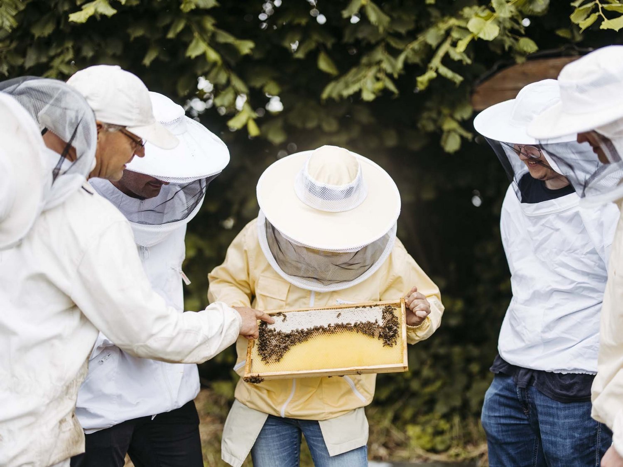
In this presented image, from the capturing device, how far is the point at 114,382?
2445mm

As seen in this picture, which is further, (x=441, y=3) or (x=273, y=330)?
(x=441, y=3)

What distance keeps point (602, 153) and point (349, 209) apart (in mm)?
1002

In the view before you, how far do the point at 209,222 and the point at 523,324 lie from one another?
8.28 feet

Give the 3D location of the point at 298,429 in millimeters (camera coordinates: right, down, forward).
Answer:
(-56, 846, 2793)

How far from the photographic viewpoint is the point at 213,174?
2.48m

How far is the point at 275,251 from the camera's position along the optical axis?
2604 mm

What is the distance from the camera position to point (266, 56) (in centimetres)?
393

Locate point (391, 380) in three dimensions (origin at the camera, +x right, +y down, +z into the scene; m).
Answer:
(0.60, 1.10, 4.87)

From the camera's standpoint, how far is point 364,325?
2.55 m

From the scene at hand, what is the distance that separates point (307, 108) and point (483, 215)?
5.65 ft

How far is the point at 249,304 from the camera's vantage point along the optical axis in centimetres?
279

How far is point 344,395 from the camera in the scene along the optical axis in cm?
270

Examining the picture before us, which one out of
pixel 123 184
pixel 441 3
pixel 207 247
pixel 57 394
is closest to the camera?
pixel 57 394

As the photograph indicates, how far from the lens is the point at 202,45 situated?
3.39 metres

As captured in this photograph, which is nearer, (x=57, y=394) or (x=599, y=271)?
(x=57, y=394)

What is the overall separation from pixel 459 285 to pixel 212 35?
8.81 ft

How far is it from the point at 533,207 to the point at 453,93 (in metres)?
1.30

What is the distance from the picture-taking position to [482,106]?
12.5 ft

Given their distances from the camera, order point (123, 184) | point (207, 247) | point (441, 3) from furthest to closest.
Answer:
point (207, 247)
point (441, 3)
point (123, 184)

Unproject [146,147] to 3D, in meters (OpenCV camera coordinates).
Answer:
(-0.61, -0.32, 2.38)

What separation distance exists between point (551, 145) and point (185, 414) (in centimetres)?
182

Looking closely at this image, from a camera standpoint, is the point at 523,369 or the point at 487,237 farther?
the point at 487,237
